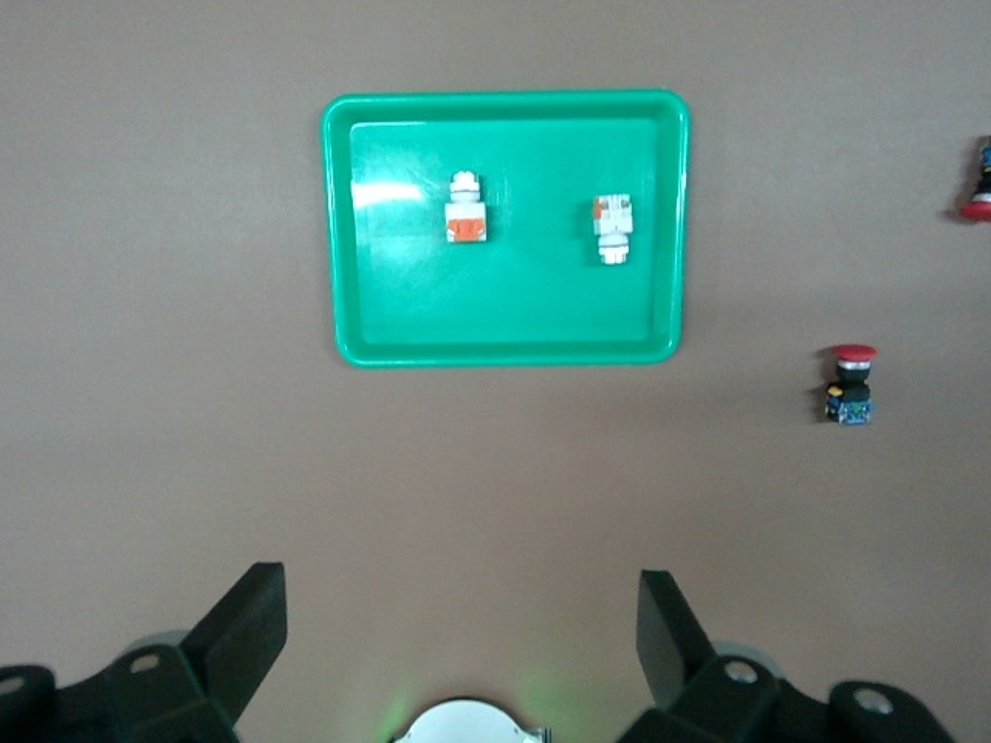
(1) So how far away from us is the white switches in this picture, in mm? No need to be exact. Don't use digits.
Solution: Five hundred fifty millimetres.
(2) Test: the green tray width greater than 200 millimetres? Write 1 for yes and 0 for no.
Solution: 1
(3) Checking: how far is the green tray from my camera right now, in mm? No need to be exact. Don't use digits.
Solution: Five hundred ninety-nine millimetres.
(4) How far do you reckon the green tray located at (504, 353) is from the white switches located at (466, 208), in mm? No need to be exact. Don't use digits.
Solution: One hundred forty-five millimetres.
